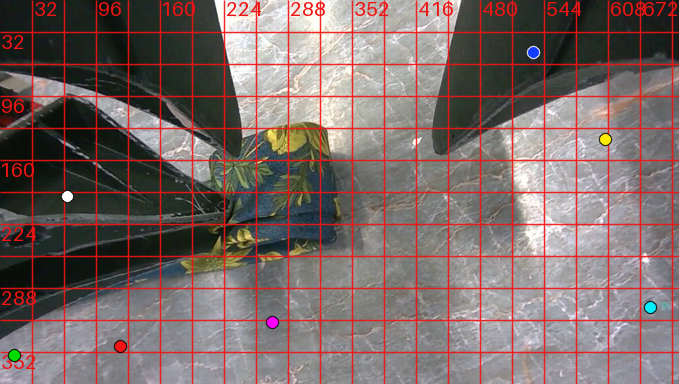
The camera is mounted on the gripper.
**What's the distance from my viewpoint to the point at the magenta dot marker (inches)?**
Approximately 7 inches.

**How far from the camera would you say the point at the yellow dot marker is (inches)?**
Its depth is about 6 inches.

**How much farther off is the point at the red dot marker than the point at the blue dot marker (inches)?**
The gap is 5 inches.

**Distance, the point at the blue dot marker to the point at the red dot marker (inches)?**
Best guess: 10 inches.

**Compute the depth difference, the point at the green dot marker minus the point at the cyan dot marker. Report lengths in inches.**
About 4 inches.

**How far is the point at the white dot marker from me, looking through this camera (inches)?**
About 5 inches.

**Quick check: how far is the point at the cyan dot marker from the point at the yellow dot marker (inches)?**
Looks like 3 inches.

